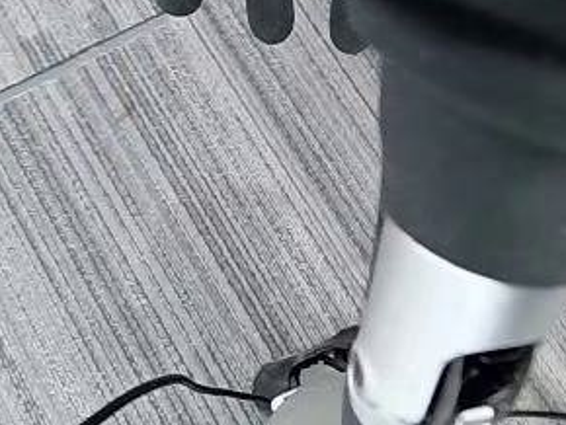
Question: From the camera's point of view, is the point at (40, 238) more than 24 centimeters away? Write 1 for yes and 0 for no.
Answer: 1

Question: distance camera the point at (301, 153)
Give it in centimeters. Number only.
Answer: 59.8

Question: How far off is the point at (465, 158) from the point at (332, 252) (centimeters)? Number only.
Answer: 51.8

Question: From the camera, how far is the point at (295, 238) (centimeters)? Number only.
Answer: 58.0

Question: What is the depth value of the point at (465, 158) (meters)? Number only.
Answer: 0.063

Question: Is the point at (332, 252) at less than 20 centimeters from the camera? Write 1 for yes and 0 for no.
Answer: 0

